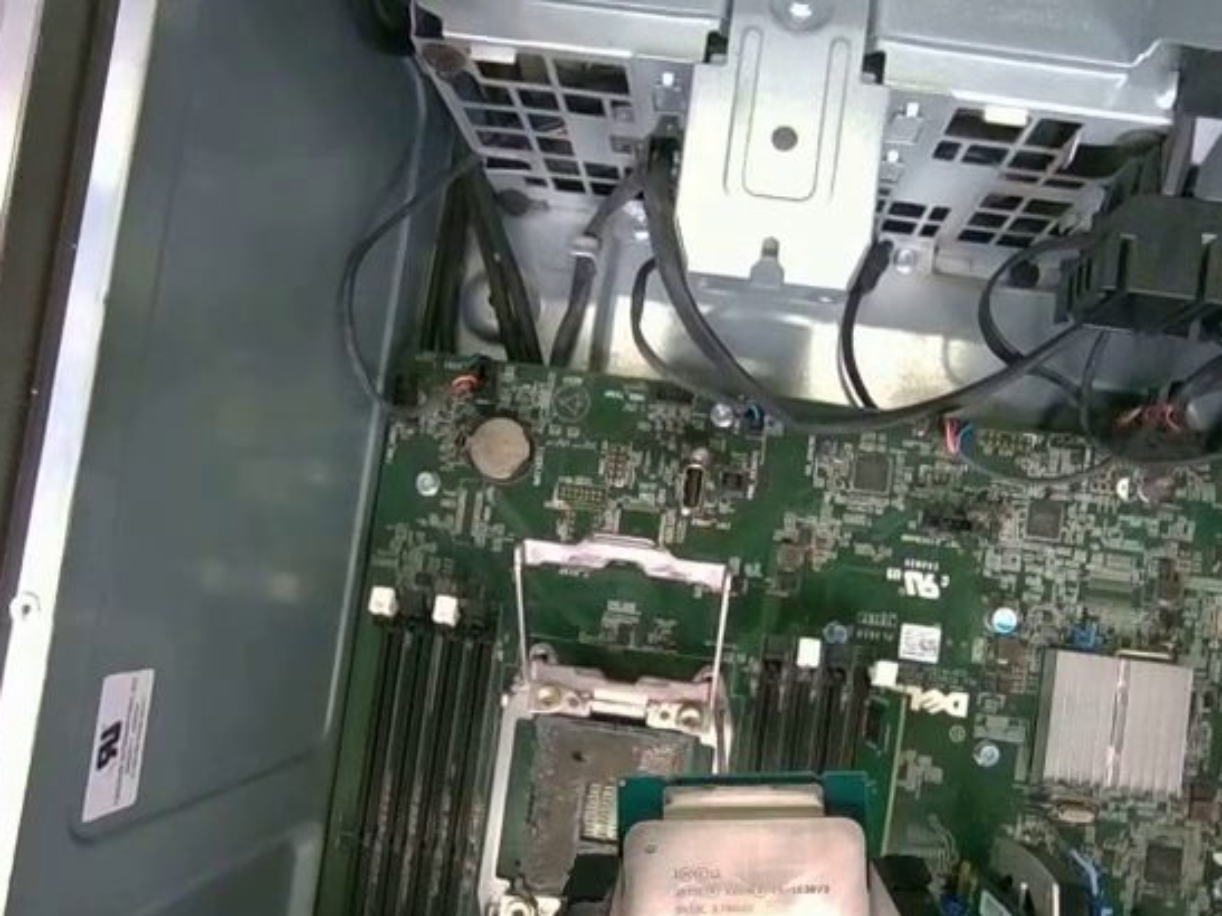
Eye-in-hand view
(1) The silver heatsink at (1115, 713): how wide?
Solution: About 4.6cm
